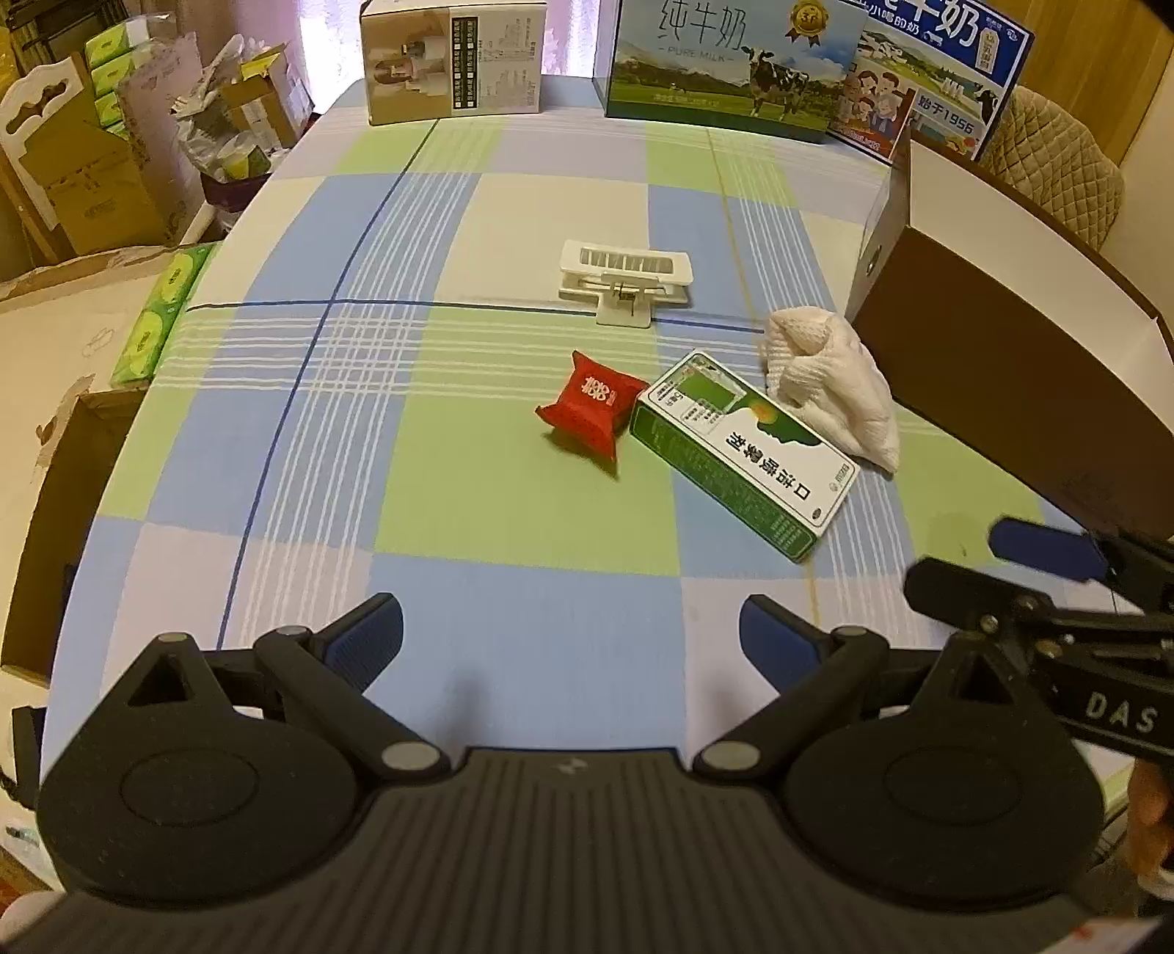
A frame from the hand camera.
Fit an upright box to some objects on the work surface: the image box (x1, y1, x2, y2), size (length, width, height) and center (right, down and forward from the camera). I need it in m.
- green and white box: [630, 351, 859, 561]; [0.111, 0.057, 0.030]; [0.080, -0.011, 0.275] m
- red candy packet: [536, 351, 648, 460]; [0.049, 0.041, 0.023]; [0.003, -0.036, 0.285] m

